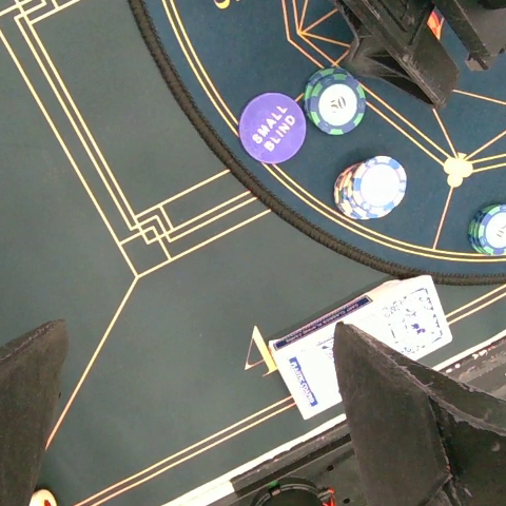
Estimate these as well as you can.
The forward offset of the poker chip at (333, 90) from the gripper's fingertips along the gripper's pointing direction is 206 millimeters.
The approach depth from the fingertips to the purple small-blind disc is about 195 millimeters.
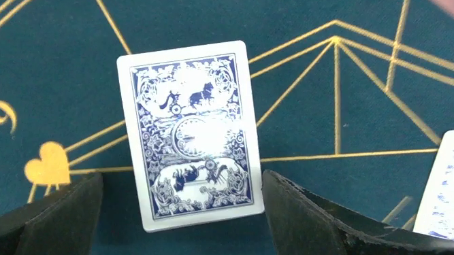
The forward offset of the dealt card at (186, 85) from the gripper's fingertips along the gripper's pointing direction is 39 millimeters.
